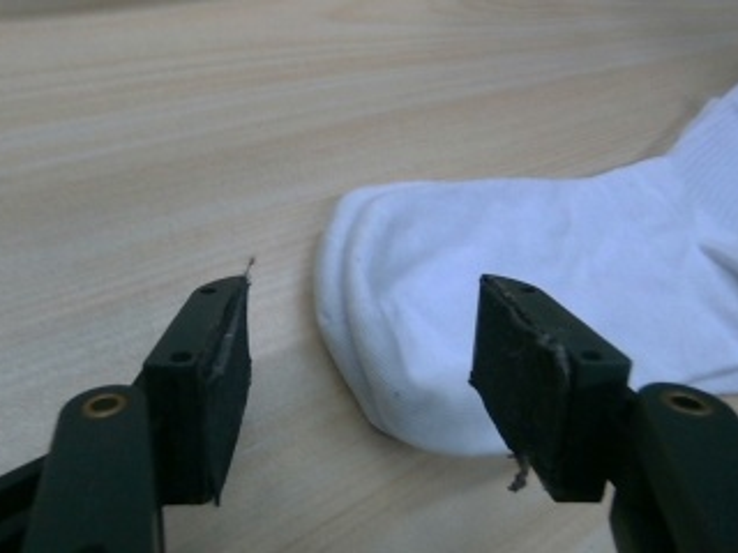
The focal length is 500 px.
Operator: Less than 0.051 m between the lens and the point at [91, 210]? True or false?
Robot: false
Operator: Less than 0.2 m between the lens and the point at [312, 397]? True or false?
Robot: true
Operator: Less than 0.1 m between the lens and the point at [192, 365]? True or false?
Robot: true
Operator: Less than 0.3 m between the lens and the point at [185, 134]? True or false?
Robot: true
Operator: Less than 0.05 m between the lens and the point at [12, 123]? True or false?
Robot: false
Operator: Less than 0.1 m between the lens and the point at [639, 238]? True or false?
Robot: false
